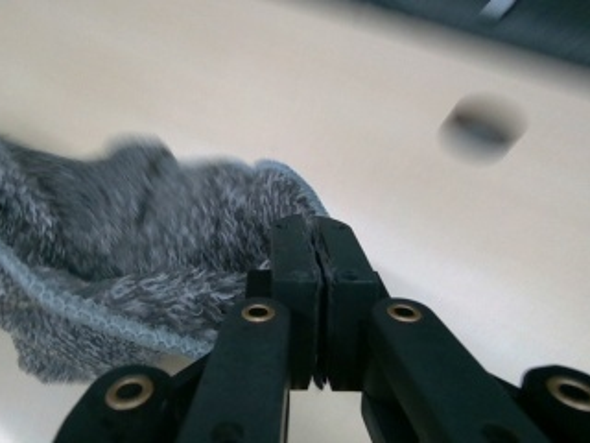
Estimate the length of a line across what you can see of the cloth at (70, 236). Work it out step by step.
Actual size ≈ 12.9 cm
Endpoints: (29, 372), (94, 160)
Size in pixels = sqrt((94 - 29)^2 + (372 - 160)^2) = 222 px
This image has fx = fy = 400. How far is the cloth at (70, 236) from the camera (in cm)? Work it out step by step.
Depth = focal length * actual size / size in pixels = 400 * 12.9 / 222 = 23.2 cm
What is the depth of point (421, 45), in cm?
35.5
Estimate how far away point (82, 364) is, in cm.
19.0
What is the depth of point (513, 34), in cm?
35.6
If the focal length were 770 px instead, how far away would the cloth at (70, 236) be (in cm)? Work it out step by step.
Depth = focal length * actual size / size in pixels = 770 * 12.9 / 222 = 44.7 cm
